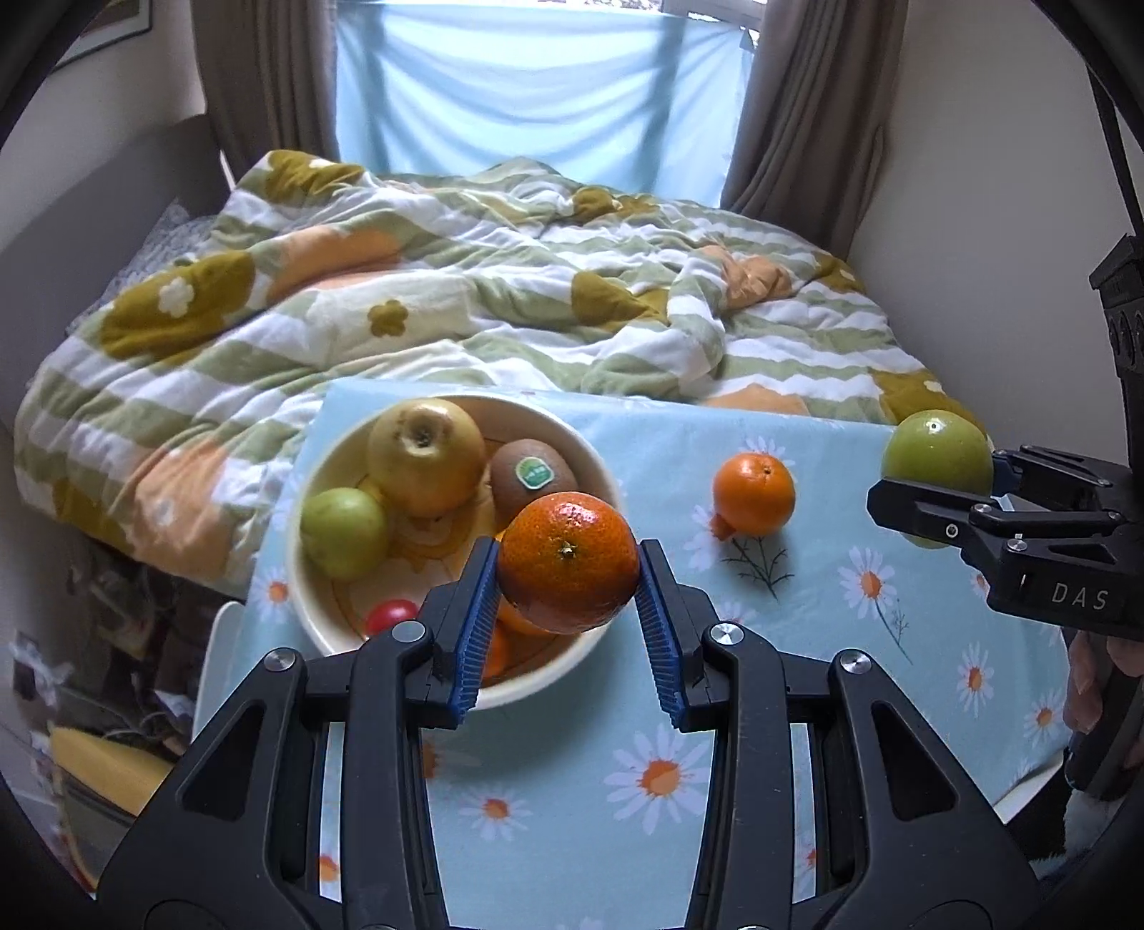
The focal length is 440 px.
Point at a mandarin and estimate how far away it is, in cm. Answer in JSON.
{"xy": [569, 562], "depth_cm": 9.7}
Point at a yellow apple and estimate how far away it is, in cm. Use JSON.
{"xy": [427, 455], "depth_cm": 22.8}
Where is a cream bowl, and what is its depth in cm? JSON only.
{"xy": [308, 594], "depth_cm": 20.0}
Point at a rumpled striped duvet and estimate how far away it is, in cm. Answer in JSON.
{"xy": [465, 287], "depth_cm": 66.7}
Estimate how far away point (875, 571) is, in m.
0.268
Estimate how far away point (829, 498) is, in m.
0.308
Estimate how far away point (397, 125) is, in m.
1.100
